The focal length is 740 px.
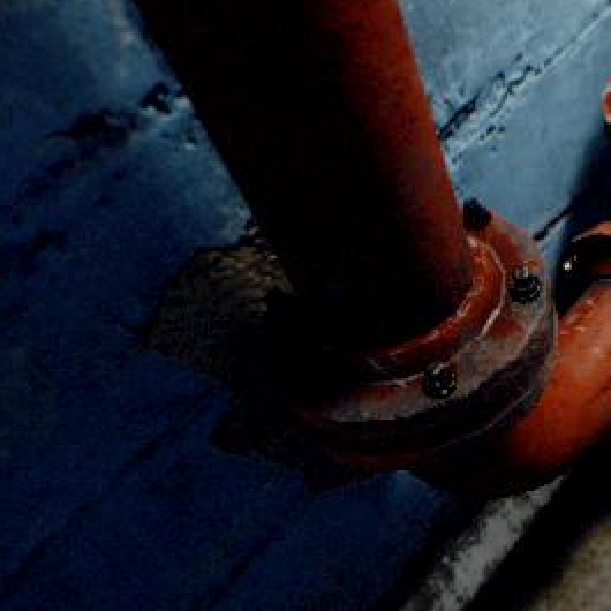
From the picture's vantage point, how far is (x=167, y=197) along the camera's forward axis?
96 cm

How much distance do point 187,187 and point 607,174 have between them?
39.6 inches

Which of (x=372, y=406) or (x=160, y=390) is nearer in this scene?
(x=372, y=406)

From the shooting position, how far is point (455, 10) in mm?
1160

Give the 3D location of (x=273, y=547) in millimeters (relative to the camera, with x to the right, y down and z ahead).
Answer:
(-51, 416, 1243)

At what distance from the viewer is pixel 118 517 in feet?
3.39

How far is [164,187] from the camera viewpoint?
95cm

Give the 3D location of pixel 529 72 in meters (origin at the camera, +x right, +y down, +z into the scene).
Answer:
(0.40, -0.40, 1.31)

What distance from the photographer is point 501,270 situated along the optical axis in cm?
93

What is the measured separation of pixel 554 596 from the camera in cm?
153

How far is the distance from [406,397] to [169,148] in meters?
0.40

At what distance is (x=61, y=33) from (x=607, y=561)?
1.43 m

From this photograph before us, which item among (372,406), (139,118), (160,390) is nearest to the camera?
(372,406)

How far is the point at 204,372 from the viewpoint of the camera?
41.6 inches

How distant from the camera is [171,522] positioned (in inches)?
43.0

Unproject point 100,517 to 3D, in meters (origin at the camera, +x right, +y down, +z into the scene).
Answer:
(-0.26, 0.29, 1.02)

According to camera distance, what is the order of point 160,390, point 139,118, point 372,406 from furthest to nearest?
point 160,390 → point 139,118 → point 372,406

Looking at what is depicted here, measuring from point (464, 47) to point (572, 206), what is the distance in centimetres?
49

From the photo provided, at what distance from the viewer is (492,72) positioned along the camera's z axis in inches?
49.2

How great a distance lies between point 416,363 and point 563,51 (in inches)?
31.2

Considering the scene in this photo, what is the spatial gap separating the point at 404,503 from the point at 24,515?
2.46 feet
